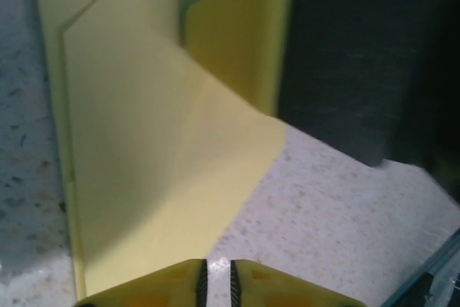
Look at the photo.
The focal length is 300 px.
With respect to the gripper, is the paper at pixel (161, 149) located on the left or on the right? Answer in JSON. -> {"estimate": "left"}
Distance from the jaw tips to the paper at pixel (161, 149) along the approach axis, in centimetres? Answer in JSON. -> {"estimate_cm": 3.0}
